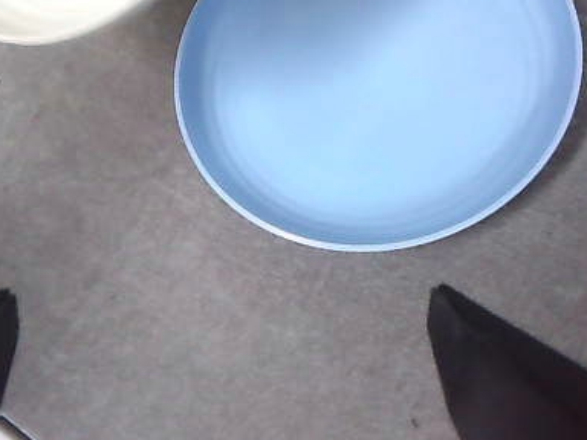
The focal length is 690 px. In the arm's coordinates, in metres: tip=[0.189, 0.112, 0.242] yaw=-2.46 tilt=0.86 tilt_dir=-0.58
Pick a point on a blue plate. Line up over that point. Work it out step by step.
Blue plate: at (379, 74)
Going straight down, the gripper lands at: (382, 404)
Gap right in the image ≈ 0.015 m
Gap up in the image ≈ 0.161 m
Image right, in the arm's axes = (cos(yaw), sin(yaw)) = (cos(-2.46), sin(-2.46)) = (-0.777, -0.630)
Image up, in the arm's axes = (-sin(yaw), cos(yaw)) = (0.630, -0.777)
Move = gap right * image right + gap up * image up = 0.015 * (-0.777, -0.630) + 0.161 * (0.630, -0.777) = (0.090, -0.135) m
Target = tip + move = (0.189, 0.112) + (0.090, -0.135) = (0.279, -0.023) m
Length of the move = sqrt(0.090^2 + (-0.135)^2) = 0.162 m
Lined up before moving (within 0.02 m)? 0.162 >= 0.02, so no
